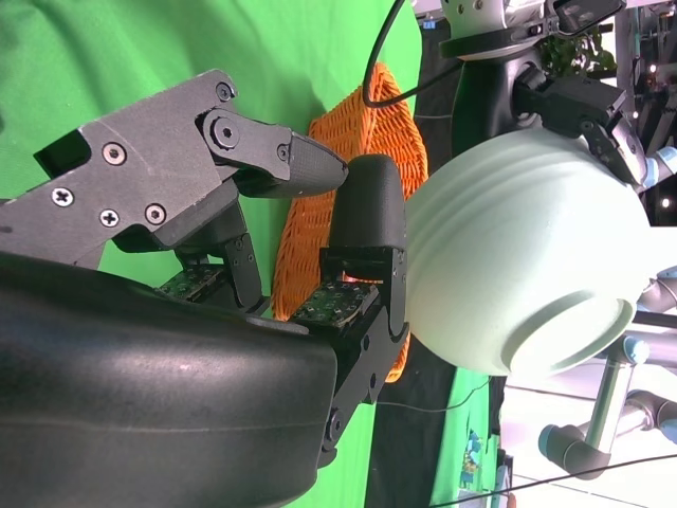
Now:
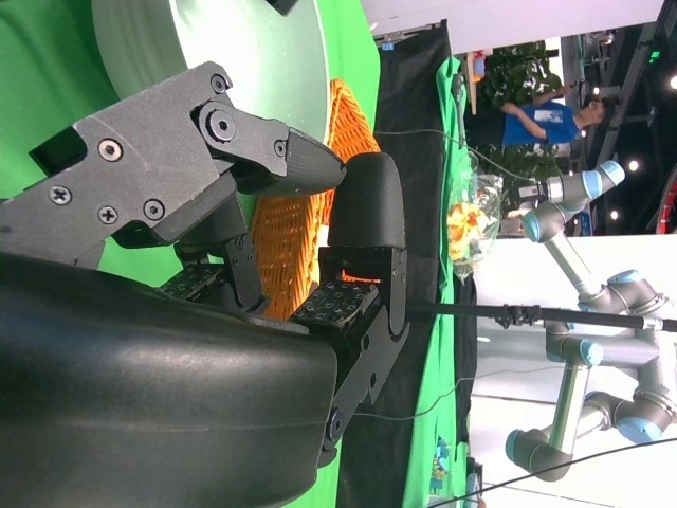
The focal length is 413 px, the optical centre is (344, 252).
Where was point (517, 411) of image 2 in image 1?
[553, 405]
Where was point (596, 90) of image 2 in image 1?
[652, 68]
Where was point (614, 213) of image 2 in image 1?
[665, 200]
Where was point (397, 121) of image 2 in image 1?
[437, 104]
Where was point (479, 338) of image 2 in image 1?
hidden
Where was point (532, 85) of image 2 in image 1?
[581, 63]
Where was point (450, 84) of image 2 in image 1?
hidden
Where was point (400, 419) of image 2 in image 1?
[432, 411]
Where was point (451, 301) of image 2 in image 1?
hidden
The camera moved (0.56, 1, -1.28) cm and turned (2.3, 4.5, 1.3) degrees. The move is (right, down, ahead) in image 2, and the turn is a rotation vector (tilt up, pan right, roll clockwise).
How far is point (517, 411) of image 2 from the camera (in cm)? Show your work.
Match in image 1: (553, 405)
Lens distortion: small
With the camera's turn undone = (553, 405) rotated by (-2.3, -4.5, -1.3) degrees = (520, 414)
Parallax in x = 520 - 517 = 3 px, too small to triangulate
Depth ≈ 177.1 cm
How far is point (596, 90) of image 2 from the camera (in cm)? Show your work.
Match in image 1: (652, 68)
Lens distortion: small
With the camera's turn undone = (652, 68) rotated by (-2.3, -4.5, -1.3) degrees = (596, 90)
Parallax in x = 596 - 596 = 0 px, too small to triangulate
Depth ≈ 496.5 cm
